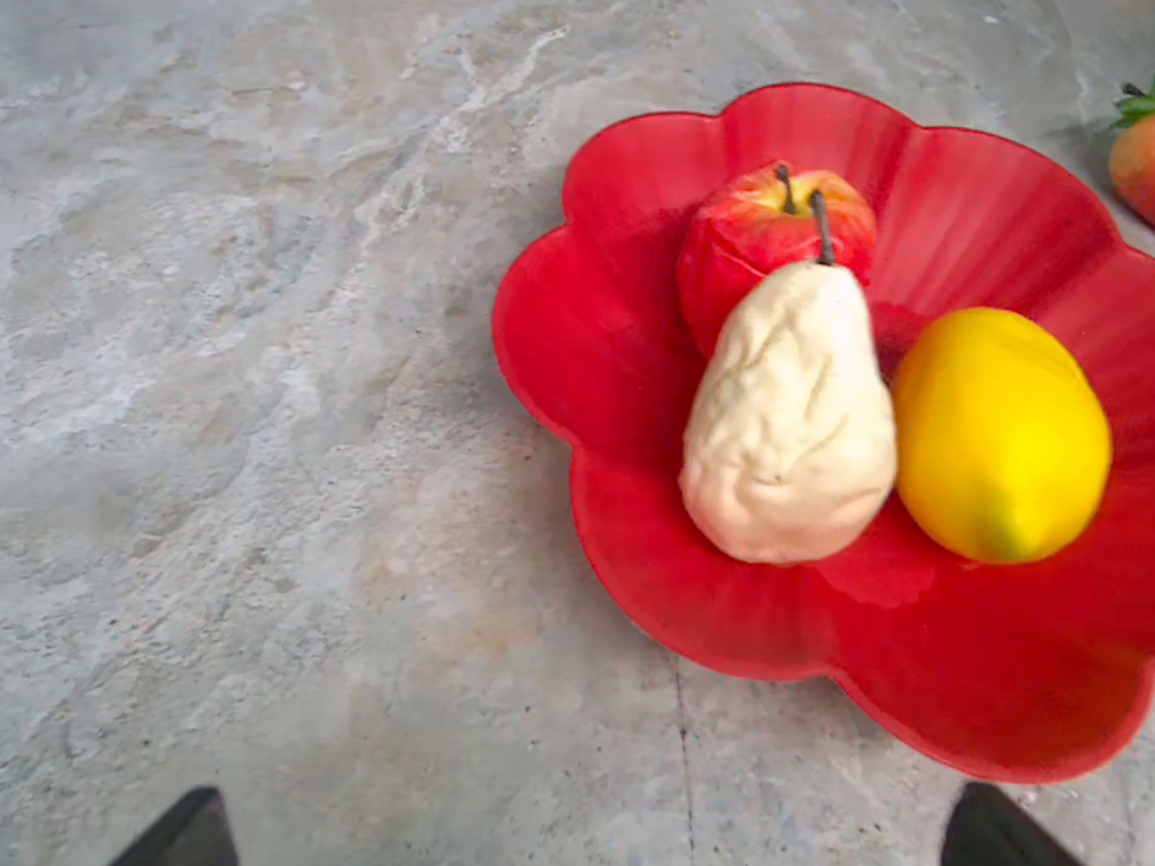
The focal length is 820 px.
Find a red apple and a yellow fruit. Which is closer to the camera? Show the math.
Red apple: pixel (748, 229), depth ≈ 27.3 cm
Yellow fruit: pixel (992, 398), depth ≈ 24.4 cm
Compare the depths: 24.4 < 27.3
Closer to the camera: yellow fruit
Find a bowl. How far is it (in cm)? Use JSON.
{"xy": [1010, 663], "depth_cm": 23.4}
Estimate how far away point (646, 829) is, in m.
0.224
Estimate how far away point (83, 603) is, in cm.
24.9
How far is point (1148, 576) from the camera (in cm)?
24.8
